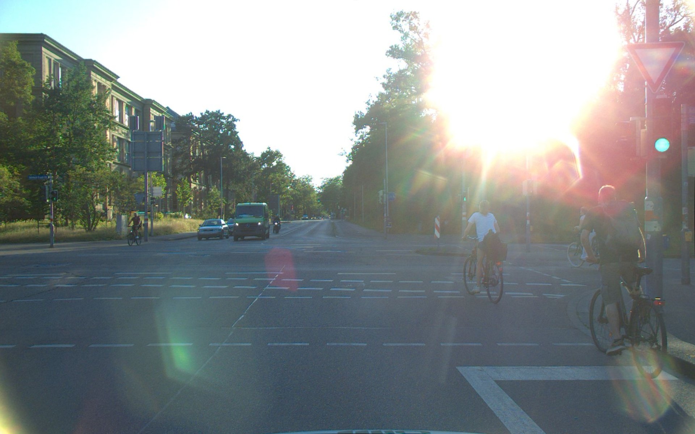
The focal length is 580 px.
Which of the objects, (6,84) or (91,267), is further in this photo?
(6,84)

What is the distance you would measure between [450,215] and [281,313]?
36.0 meters

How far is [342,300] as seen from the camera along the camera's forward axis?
34.5 ft

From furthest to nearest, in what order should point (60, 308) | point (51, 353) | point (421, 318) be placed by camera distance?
point (60, 308) > point (421, 318) > point (51, 353)

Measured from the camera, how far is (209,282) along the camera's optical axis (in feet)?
44.6

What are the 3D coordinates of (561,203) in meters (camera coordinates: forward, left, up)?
(42.80, -15.30, 0.67)

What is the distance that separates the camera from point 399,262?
18809 millimetres

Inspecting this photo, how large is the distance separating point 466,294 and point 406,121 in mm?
39094

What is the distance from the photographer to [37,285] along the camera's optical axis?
13.5 meters

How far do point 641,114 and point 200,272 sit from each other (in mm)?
30711

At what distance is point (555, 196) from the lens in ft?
141

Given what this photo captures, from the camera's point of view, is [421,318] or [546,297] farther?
[546,297]

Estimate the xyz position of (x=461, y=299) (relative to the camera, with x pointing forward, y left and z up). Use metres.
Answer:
(10.66, -1.98, -1.49)

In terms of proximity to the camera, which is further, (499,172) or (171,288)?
(499,172)

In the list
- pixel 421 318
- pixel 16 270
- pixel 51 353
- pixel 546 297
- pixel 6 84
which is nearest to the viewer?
pixel 51 353

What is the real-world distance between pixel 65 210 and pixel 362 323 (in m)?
40.4

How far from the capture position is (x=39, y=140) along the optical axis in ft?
137

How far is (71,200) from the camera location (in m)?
42.8

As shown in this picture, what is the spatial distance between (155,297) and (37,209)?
35.2 meters

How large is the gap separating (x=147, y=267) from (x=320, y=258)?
5654mm

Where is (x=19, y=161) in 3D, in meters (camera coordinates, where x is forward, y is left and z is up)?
(42.00, 23.98, 3.58)

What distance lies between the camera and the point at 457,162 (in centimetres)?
4155

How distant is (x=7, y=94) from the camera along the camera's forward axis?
43470 millimetres
